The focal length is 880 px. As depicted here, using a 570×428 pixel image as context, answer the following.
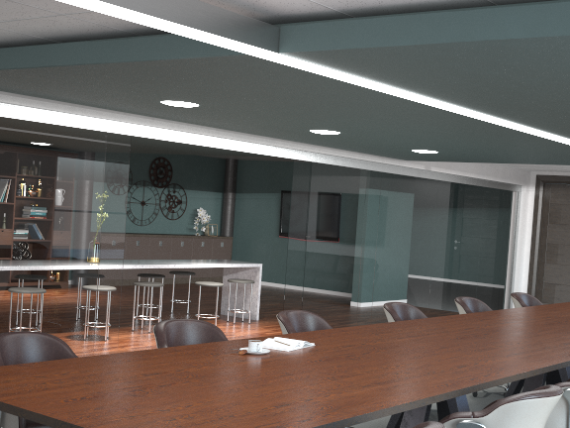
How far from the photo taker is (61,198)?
256 inches

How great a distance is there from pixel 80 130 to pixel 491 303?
7.25 metres

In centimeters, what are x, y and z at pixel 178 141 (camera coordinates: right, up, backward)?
(-87, 60, -732)

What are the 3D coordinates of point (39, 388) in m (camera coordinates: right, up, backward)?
(-0.86, -0.61, -3.13)

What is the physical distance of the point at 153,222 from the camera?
1500 centimetres

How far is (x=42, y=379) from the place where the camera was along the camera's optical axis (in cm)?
328

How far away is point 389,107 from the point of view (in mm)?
5149

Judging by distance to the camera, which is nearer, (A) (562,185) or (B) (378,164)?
(B) (378,164)

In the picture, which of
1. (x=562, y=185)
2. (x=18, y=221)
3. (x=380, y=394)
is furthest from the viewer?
(x=562, y=185)

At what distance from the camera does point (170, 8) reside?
3.18 metres

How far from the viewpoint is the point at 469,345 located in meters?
4.84

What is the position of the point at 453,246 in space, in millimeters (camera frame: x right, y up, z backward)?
(2161, -411, -11112)

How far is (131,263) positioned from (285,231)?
6.09m

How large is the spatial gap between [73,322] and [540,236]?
26.0ft

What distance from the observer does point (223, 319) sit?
1072 centimetres

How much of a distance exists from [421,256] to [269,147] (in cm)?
311

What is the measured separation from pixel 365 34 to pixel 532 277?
9.84 metres

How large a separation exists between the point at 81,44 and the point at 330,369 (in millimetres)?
2030

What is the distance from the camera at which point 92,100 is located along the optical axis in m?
6.07

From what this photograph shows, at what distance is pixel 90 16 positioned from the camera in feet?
13.2

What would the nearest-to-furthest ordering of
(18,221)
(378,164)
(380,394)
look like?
1. (380,394)
2. (18,221)
3. (378,164)

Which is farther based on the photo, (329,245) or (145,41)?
(329,245)

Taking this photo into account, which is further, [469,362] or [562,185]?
[562,185]
